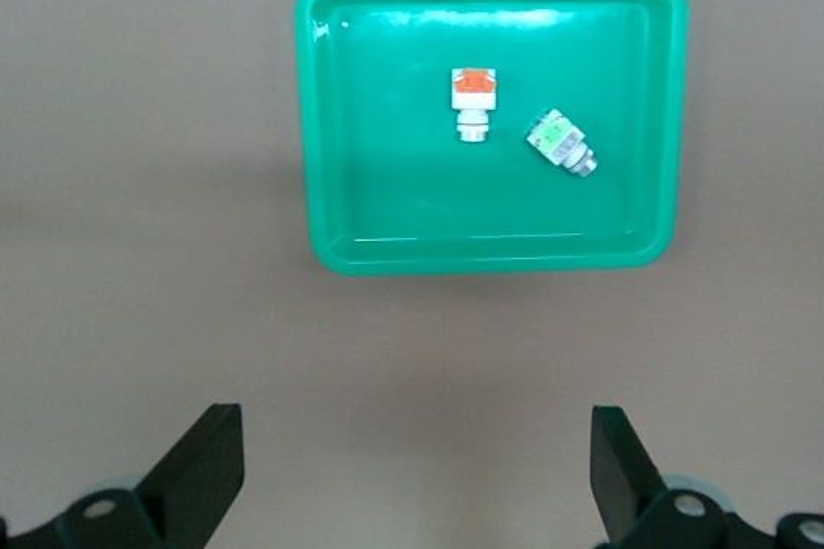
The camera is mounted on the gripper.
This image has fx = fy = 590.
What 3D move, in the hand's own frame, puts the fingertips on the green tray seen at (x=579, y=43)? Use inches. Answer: For the tool tip to get to the green tray, move it 4.7 inches right, 6.5 inches up and 15.1 inches forward.
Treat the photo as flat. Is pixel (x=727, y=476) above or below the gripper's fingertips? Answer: In the photo, pixel (x=727, y=476) is below the gripper's fingertips.
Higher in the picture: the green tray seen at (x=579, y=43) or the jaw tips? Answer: In the picture, the green tray seen at (x=579, y=43) appears higher than the jaw tips.
